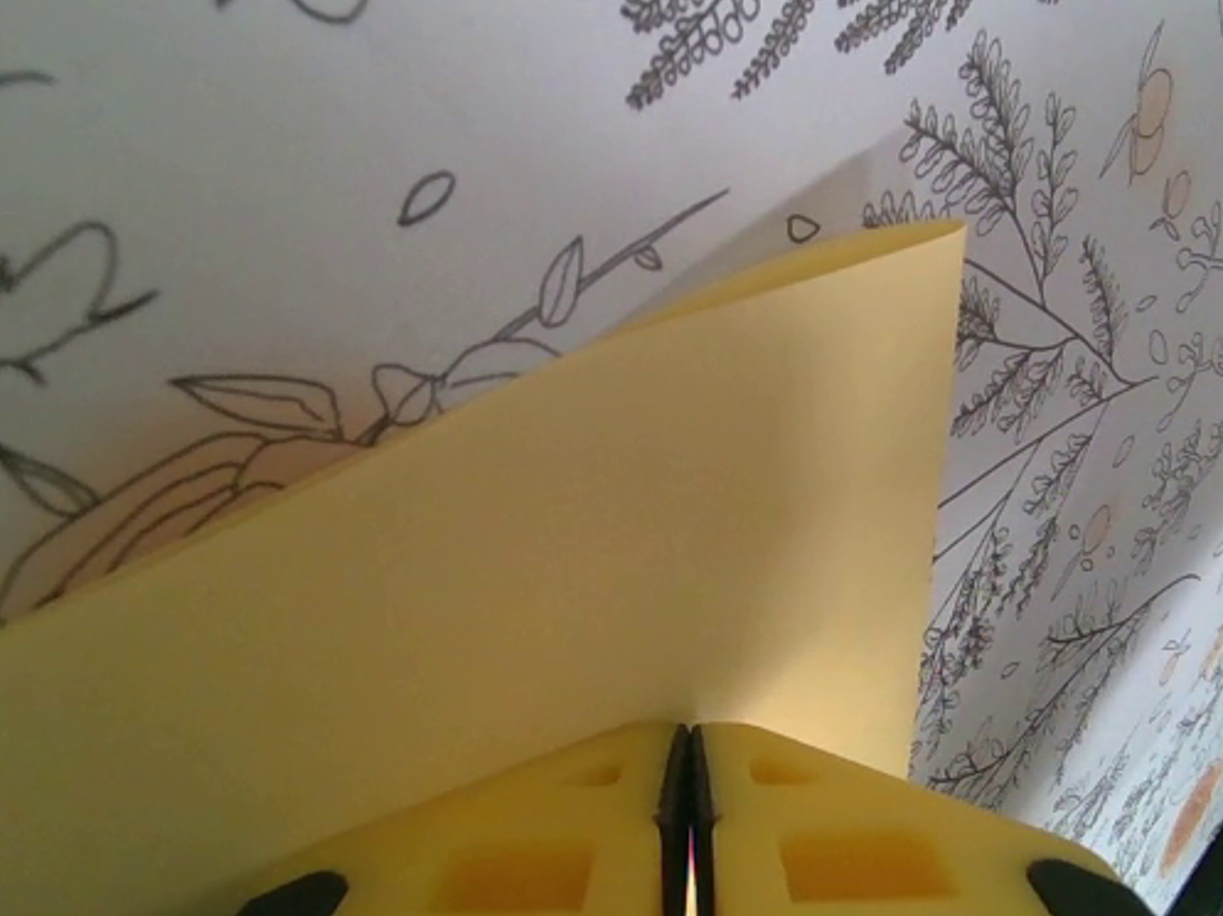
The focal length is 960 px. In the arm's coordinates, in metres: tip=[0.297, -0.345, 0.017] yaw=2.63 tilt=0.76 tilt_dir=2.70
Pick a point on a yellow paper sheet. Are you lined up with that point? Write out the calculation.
Yellow paper sheet: pixel (677, 523)
Where the gripper would land if it went straight down: (677, 756)
Offset right in the picture ~ -0.001 m
Offset up in the picture ~ 0.029 m
Picture right, in the arm's axes = (cos(yaw), sin(yaw)) = (cos(2.63), sin(2.63)) = (-0.872, 0.490)
Picture up, in the arm's axes = (-sin(yaw), cos(yaw)) = (-0.490, -0.872)
Move = offset right * picture right + offset up * picture up = -0.001 * (-0.872, 0.490) + 0.029 * (-0.490, -0.872) = (-0.013, -0.026) m
New position = tip + move = (0.297, -0.345) + (-0.013, -0.026) = (0.284, -0.371) m
Distance to move = sqrt((-0.013)**2 + (-0.026)**2) = 0.029 m
Lined up (within 0.02 m)? 0.029 >= 0.02, so no
